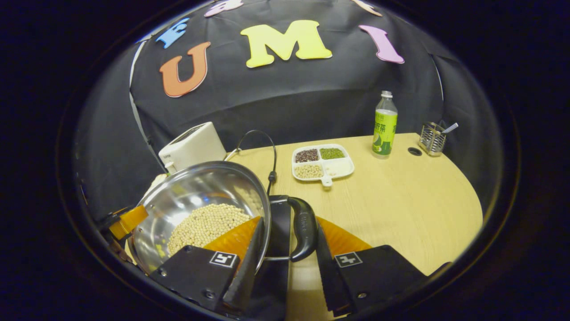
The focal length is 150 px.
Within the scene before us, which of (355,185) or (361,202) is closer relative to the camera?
(361,202)

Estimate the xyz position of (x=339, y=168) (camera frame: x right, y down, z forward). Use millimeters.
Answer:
(138, 11, 345)

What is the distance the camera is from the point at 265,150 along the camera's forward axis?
51.8cm

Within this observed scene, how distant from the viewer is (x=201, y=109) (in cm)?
52.9

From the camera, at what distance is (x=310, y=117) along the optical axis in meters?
0.57

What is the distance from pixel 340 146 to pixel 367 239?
314 millimetres

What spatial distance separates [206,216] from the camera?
0.20 metres

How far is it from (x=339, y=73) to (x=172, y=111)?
80.5 centimetres

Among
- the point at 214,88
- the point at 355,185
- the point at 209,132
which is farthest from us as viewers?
the point at 214,88

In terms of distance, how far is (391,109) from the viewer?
0.27m

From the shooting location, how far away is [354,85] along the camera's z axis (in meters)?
0.47

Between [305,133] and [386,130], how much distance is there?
0.37m

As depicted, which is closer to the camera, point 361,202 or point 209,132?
point 361,202

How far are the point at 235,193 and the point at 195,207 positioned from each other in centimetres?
9.9

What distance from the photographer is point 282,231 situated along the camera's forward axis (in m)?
0.19

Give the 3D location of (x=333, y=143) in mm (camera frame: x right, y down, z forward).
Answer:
(168, -86, 476)

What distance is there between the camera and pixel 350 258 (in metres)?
0.06

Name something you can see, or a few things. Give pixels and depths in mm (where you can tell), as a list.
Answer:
- steel pot (191, 187): 228 mm
- white toaster (191, 145): 320 mm
- green bottle (383, 125): 297 mm
- black induction cooktop (278, 223): 198 mm
- black cord (272, 177)
- wire holder (433, 138)
